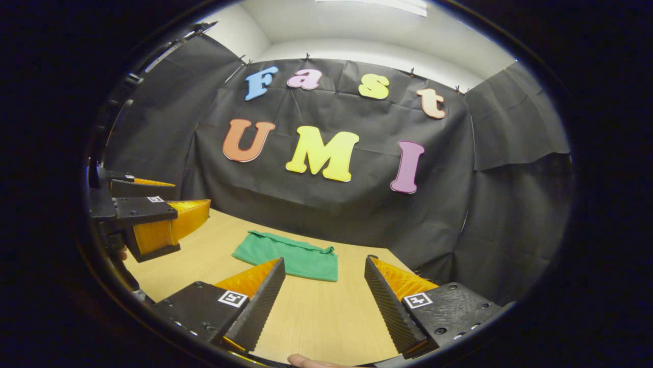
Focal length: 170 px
Tell me the distance from the viewpoint to the shirt seen at (288, 255). Roughly is fine. Tell me briefly.
I'd say 545 mm.

Checking: how far is the spot at (309, 161) from my camera right now? Roughly is fine. Tell me briefly.
It's about 835 mm away.

Checking: how far is the spot at (349, 235) from my camera right now? Roughly is fine. Tell me briefly.
About 830 mm from the camera.

Please tell me the depth of the spot at (246, 102) as seen from the camera. Roughly is fine. Tell me briefly.
849 mm or so.

Is it the spot at (338, 252) or the spot at (357, 195) that's closer to the camera? Tell me briefly.
Closer: the spot at (338, 252)

Say the depth of the spot at (202, 116). Roughly is fine. Tell me briefly.
About 803 mm from the camera.

Let me know the depth of the spot at (386, 152). Roughly is fine. Tell me briefly.
787 mm, roughly.

If I drew a straight line from the shirt seen at (288, 255) to the spot at (338, 252), how long would it be? Roughly is fine. Tell me briefly.
Somewhere around 242 mm.

